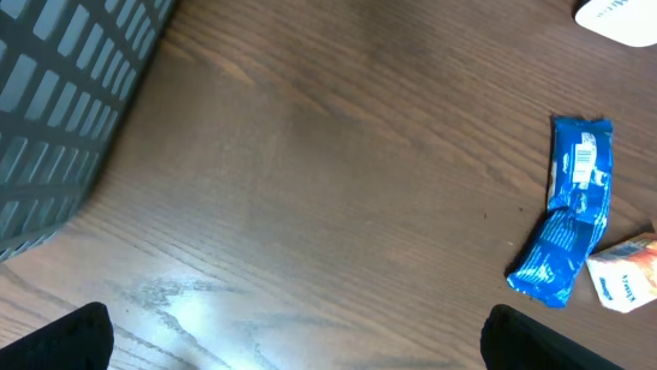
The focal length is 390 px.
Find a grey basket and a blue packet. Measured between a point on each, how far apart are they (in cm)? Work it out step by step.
Grey basket: at (31, 39), depth ≈ 17.5 cm
Blue packet: at (571, 233), depth ≈ 37.0 cm
Difference in the image plane ≈ 40.0 cm
Depth difference = 37.0 - 17.5 = 19.5 cm
Straight-line distance = √(difference in the image plane² + depth difference²) = √(40.0² + 19.5²) = 44.5 cm
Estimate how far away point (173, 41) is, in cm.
35.9
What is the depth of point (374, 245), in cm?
37.5
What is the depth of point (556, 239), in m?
0.371
